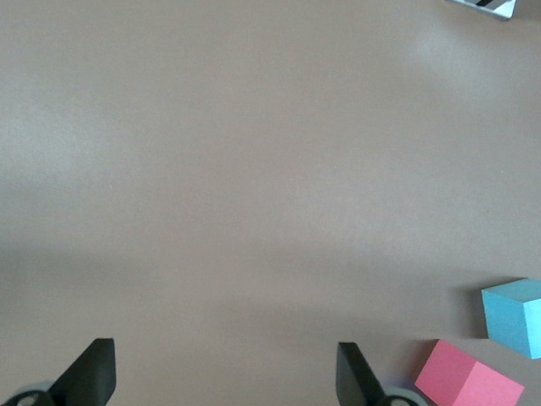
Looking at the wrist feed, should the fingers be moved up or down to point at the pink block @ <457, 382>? Down.
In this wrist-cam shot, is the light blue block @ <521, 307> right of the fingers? Yes.
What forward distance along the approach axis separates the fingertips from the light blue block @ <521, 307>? 8.0 in.
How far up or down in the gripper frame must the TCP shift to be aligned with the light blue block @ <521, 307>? 1.7 in down.
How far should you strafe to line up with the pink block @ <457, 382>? 8.4 in right.
